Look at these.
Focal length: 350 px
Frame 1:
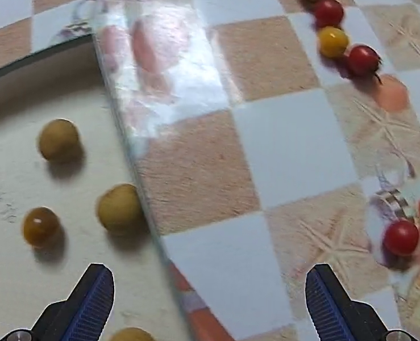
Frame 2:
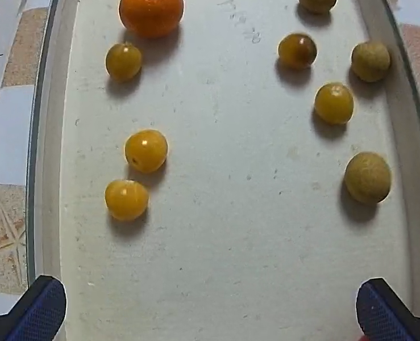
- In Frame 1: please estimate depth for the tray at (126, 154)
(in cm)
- 19.9 cm
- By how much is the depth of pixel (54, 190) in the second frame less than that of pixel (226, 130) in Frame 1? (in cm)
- 2.7 cm
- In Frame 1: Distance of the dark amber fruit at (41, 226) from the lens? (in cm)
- 16.8 cm
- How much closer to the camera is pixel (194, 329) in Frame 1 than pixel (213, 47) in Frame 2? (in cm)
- 3.0 cm
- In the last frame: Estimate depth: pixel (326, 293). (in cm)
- 17.4 cm
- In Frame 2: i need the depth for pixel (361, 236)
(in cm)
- 18.1 cm
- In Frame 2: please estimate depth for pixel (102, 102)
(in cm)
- 19.8 cm
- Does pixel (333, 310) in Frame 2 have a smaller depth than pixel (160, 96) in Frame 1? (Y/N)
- Y
